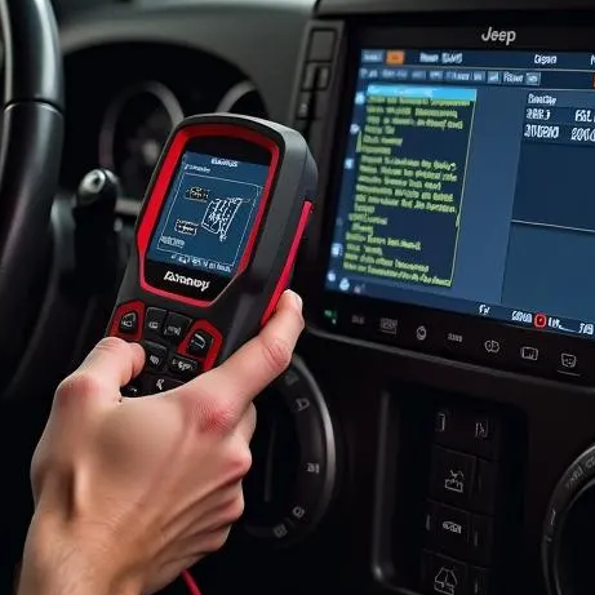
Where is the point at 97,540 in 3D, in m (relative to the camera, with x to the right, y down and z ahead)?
(-0.12, 0.14, 0.89)

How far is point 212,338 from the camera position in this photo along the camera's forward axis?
1.02 m

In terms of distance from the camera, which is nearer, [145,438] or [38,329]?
[145,438]

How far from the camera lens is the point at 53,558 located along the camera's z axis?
88 centimetres

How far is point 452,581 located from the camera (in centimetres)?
110

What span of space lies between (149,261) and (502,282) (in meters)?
0.27

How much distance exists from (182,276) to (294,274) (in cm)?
15

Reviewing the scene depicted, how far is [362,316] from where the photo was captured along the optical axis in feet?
3.80

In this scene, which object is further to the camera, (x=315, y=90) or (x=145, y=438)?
(x=315, y=90)

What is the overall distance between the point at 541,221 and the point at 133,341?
31cm

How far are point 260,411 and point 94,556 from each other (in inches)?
13.4

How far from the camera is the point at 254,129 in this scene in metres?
1.08

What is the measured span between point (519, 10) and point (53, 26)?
470mm

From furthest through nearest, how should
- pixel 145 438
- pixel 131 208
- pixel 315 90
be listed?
pixel 131 208, pixel 315 90, pixel 145 438

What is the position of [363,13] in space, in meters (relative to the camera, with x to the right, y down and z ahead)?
(0.05, -0.24, 1.20)

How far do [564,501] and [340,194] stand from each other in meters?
0.34

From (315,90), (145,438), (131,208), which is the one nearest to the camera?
(145,438)

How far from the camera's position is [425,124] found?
1126 millimetres

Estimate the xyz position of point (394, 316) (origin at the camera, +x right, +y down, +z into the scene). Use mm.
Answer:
(75, 15, 1135)

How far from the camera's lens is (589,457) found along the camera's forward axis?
96cm

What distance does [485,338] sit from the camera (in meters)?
1.06

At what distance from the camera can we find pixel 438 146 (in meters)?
1.11
